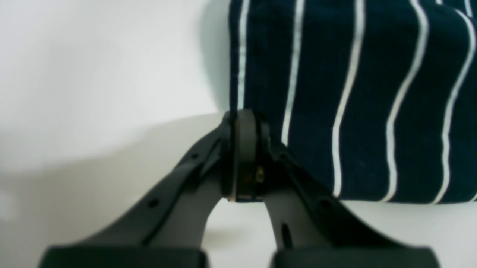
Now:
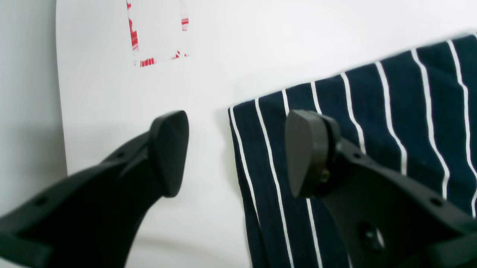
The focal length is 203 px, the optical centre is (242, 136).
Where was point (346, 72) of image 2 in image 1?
out of view
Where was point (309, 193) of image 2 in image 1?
on the gripper
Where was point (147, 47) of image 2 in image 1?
out of view
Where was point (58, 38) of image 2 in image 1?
out of view
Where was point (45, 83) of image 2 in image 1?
out of view
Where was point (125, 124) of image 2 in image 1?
out of view
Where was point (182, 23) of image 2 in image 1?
out of view
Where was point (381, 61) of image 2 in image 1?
out of view
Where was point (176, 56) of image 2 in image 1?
out of view
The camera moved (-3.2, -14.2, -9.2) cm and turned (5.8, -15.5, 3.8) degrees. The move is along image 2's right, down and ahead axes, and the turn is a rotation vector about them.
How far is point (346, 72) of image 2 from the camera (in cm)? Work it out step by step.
Same point in image 1: out of view, so can't triangulate
Depth ≈ 17.5 cm
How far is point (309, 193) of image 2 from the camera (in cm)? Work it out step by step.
Same point in image 1: it moves with the camera, so can't triangulate
Depth ≈ 8.6 cm
